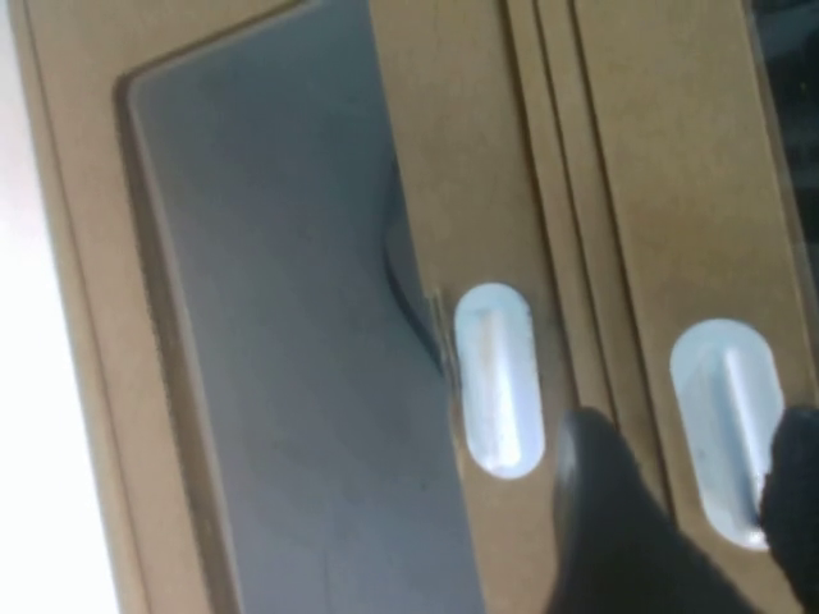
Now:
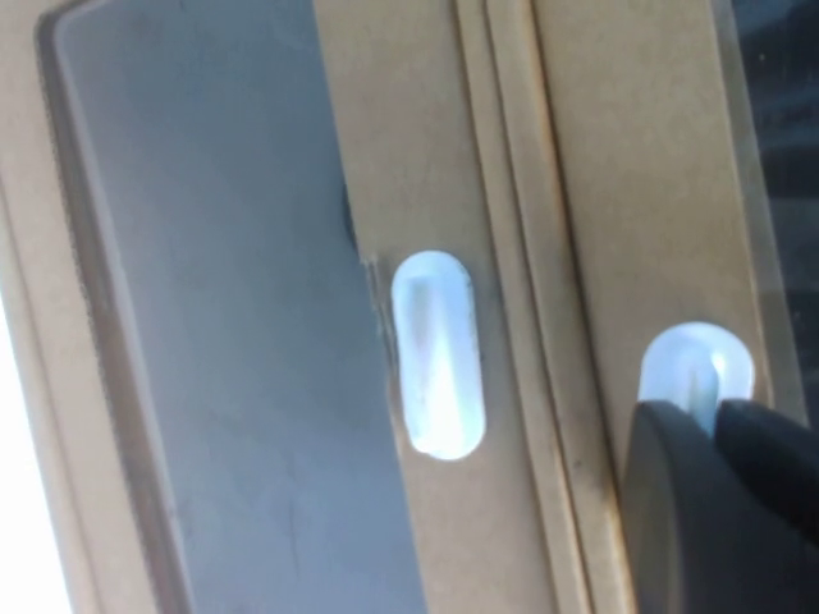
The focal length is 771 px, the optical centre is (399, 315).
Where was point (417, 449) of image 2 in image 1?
[479, 469]
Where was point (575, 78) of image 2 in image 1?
[625, 128]
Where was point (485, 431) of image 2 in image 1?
[545, 449]
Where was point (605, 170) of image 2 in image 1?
[655, 208]
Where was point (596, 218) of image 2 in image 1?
[648, 250]
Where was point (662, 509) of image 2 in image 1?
on the gripper
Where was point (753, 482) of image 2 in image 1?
on the gripper
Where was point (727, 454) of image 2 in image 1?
on the gripper
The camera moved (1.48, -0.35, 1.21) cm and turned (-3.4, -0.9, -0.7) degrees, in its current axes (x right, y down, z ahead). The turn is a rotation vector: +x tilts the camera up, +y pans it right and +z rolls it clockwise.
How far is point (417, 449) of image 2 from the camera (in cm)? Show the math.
In image 1: (479, 469)
Lens distortion: small
Corrected for the turn = (479, 469) rotated by (3.4, 0.9, 0.7) degrees = (489, 423)
Disparity in x = 489 - 417 = 72 px
Pixels from centre = 489 - 399 = 90 px
Depth = (focal length · move right - pixels from centre · move ahead) / disparity = (771 · 1.48 - 90 · 1.21) / 72 = (1141.08 - 108.9) / 72 = 1032.18 / 72 = 14.3 cm
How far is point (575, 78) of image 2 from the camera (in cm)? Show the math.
In image 1: (625, 128)
Lens distortion: small
Corrected for the turn = (625, 128) rotated by (3.4, 0.9, 0.7) degrees = (645, 81)
Disparity in x = 645 - 575 = 70 px
Pixels from centre = 645 - 399 = 246 px
Depth = (focal length · move right - pixels from centre · move ahead) / disparity = (771 · 1.48 - 246 · 1.21) / 70 = (1141.08 - 297.66) / 70 = 843.42 / 70 = 12.0 cm
